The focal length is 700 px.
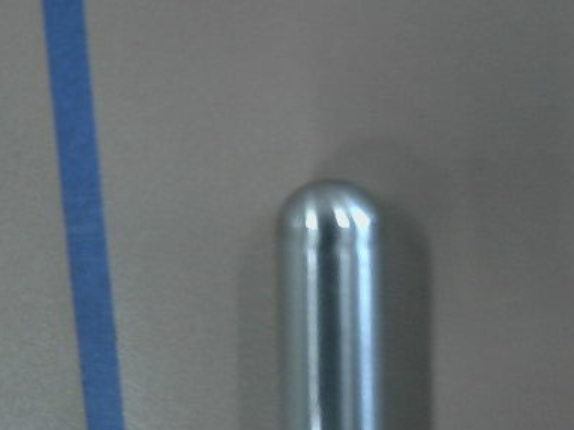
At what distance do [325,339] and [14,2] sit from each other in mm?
107

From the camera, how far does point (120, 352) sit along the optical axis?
18.2cm

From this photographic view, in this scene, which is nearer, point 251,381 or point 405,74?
point 405,74

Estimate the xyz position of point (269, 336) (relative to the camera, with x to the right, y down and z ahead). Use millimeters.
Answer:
(-4, 30, 177)

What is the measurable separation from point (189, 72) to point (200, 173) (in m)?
0.024

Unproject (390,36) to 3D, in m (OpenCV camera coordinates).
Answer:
(0.024, -0.041, 0.158)

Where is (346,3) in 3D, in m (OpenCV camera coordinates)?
(0.014, -0.049, 0.158)

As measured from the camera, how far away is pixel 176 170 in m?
0.171

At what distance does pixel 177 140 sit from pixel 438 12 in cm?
6.9

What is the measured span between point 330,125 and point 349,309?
0.143ft

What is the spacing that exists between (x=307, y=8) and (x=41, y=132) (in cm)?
7.1

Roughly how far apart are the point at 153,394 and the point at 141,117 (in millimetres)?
70

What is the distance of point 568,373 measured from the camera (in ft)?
0.555

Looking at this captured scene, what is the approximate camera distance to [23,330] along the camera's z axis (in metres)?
0.184

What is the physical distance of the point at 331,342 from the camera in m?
0.153

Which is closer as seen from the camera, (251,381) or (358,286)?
(358,286)

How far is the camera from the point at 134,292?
0.179m

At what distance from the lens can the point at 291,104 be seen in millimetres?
164

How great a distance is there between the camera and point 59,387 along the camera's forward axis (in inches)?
7.34

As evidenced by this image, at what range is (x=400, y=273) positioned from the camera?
169 millimetres
